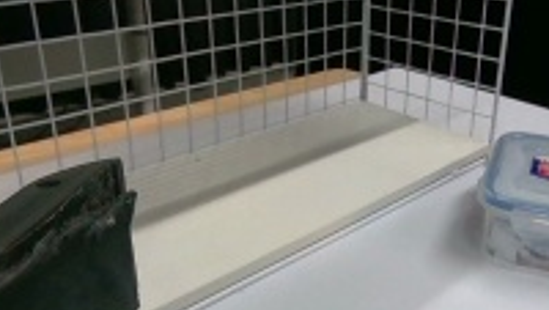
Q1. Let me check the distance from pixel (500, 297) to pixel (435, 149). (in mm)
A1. 188 millimeters.

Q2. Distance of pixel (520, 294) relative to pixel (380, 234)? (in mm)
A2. 103 millimeters.

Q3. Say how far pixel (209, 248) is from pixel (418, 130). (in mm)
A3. 254 millimeters.

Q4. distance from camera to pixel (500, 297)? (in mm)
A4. 334 millimeters.

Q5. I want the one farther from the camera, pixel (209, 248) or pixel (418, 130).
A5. Pixel (418, 130).

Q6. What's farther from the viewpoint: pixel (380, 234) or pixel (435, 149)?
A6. Pixel (435, 149).

